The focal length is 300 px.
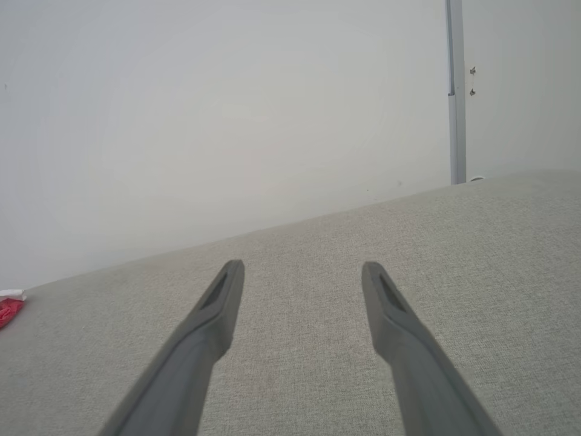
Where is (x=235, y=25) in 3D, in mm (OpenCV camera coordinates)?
(-88, -310, 481)

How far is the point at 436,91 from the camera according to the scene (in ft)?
1.70

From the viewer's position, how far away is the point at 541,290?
22.1 centimetres

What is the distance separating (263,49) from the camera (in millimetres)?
496

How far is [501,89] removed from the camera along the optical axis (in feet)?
1.78

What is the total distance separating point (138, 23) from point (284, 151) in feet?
1.03

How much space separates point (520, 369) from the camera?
0.18 meters

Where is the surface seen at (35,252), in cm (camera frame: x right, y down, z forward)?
(-58.5, 7.9, 68.8)

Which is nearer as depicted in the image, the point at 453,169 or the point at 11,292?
the point at 11,292

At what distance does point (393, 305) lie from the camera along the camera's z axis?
85 millimetres

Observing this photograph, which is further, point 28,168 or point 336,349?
point 28,168

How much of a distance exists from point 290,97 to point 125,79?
11.31 inches

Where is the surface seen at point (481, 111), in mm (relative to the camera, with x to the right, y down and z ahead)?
(367, -204, 561)

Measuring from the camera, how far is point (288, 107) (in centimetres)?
53.8

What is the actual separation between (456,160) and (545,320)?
0.45 meters

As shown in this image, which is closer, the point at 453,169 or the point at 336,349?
the point at 336,349

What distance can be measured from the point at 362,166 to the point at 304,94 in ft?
0.57

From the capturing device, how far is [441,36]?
18.88 inches

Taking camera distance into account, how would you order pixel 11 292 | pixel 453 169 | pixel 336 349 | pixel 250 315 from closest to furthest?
pixel 336 349, pixel 250 315, pixel 11 292, pixel 453 169

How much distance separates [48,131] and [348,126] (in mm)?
560

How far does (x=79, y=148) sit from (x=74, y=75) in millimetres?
130

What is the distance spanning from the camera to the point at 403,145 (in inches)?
22.15

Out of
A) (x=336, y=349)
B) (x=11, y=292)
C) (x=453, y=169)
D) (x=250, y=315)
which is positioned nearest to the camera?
(x=336, y=349)
